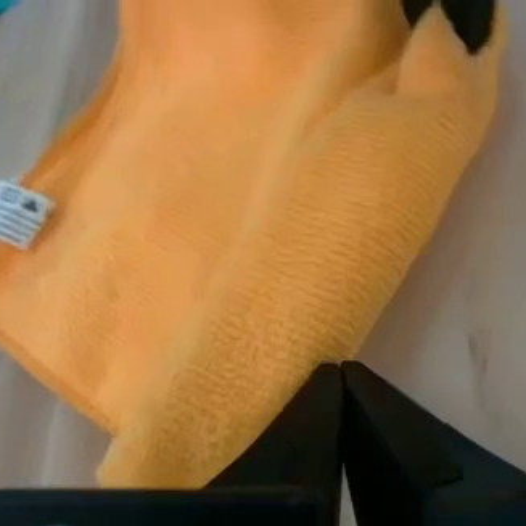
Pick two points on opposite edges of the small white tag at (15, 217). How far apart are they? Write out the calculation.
Actual span ~ 2.1 cm
Opposite edges: (5, 242), (26, 190)
Span in the image = sqrt((26 - 5)**2 + (242 - 190)**2) = 56 px
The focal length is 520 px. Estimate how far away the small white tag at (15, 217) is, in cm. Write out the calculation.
Depth = focal length * actual span / span in the image = 520 * 2.1 / 56 = 19.5 cm
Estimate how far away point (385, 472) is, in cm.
7.0
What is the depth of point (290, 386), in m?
0.107
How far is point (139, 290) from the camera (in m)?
0.164
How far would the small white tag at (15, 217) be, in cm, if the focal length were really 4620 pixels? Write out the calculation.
Depth = focal length * actual span / span in the image = 4620 * 2.1 / 56 = 173.2 cm
